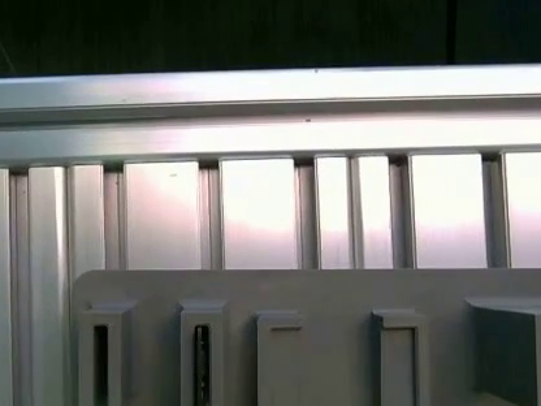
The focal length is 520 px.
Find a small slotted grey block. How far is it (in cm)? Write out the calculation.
Pixel: (402, 355)
Endpoints: (378, 391), (428, 389)
Size in the image = √((428 - 378)² + (391 - 389)²) = 50 px
Actual size ≈ 1.9 cm
Depth = focal length × actual size / size in the image = 520 × 1.9 / 50 = 19.8 cm
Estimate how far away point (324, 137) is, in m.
0.215
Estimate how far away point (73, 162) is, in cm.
21.4
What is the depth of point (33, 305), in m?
0.211
